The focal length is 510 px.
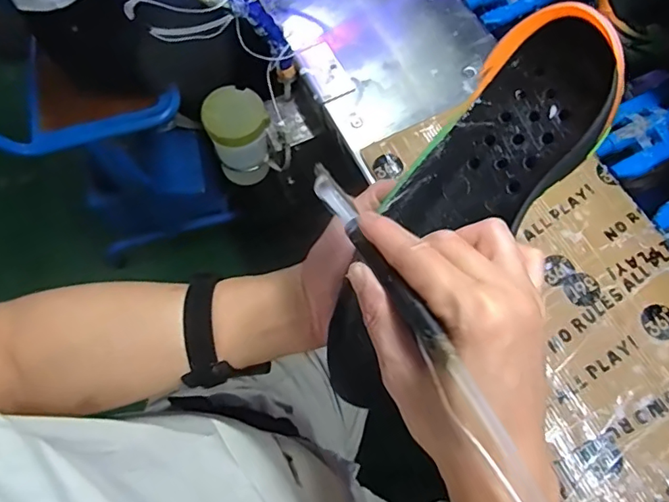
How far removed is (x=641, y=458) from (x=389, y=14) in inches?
23.23

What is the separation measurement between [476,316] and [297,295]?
0.583 ft

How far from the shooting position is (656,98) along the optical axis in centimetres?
63.9

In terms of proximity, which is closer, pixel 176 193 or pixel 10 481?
pixel 10 481

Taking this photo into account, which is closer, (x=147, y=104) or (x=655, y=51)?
(x=655, y=51)

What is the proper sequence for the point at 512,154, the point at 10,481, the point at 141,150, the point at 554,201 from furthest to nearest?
the point at 141,150 → the point at 554,201 → the point at 512,154 → the point at 10,481

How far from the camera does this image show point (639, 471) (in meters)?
0.446

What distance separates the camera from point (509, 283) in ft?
0.797

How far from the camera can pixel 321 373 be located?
2.098 feet

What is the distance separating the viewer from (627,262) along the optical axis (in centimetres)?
51.1

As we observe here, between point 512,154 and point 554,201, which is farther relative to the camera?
point 554,201

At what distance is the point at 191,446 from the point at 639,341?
0.409 m

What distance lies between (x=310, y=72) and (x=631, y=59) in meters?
0.413

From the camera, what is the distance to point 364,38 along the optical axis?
667 millimetres

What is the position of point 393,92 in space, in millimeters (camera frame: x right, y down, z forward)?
(74, -197, 625)

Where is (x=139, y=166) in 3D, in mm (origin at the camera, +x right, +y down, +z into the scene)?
(-459, -201, 1239)

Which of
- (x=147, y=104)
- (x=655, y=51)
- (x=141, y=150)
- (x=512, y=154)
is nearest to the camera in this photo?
(x=512, y=154)

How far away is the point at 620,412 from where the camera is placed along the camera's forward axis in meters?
0.462

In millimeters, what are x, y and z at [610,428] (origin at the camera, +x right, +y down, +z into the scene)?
(249, 160, 459)

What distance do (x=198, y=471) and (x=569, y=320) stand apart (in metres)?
0.360

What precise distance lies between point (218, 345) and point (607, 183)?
441 millimetres

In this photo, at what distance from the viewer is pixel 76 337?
377mm

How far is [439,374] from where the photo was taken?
8.81 inches
